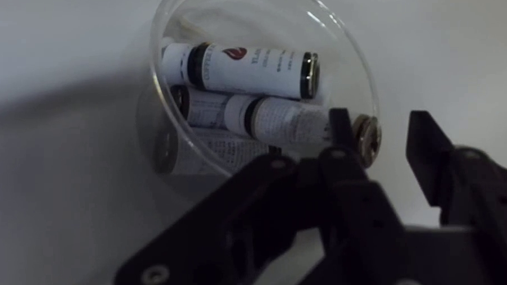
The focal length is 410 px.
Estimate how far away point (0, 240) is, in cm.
16.5
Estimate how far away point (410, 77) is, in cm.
37.8
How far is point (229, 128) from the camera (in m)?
0.209
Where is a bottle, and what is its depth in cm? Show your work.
Location: (251, 70)
Edge pixels: (238, 92), (242, 47)
Size in the image = √((242 - 238)² + (92 - 47)²) = 45 px
Actual size ≈ 2.2 cm
Distance = focal length × actual size / size in the image = 410 × 2.2 / 45 = 20.0 cm
